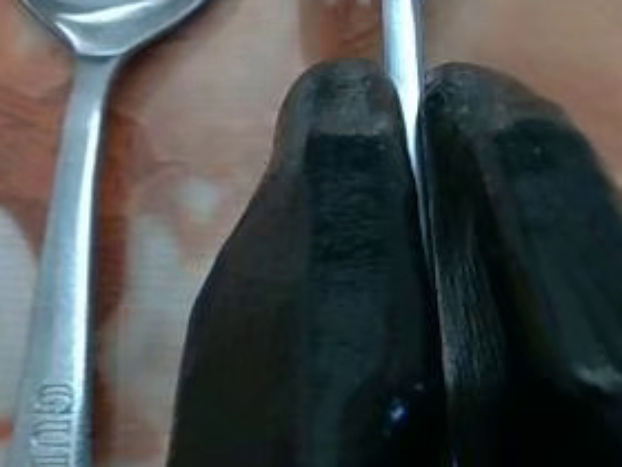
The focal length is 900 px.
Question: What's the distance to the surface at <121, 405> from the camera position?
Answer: 96 mm

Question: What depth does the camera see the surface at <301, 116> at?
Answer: 96 mm

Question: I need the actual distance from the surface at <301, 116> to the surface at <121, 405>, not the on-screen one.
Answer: 36 mm

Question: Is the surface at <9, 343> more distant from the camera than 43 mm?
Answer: Yes

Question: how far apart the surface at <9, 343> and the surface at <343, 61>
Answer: 52 mm

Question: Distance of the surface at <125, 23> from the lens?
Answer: 112 mm

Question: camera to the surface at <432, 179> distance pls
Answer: 92 mm

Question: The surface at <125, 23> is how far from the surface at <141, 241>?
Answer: 29 mm

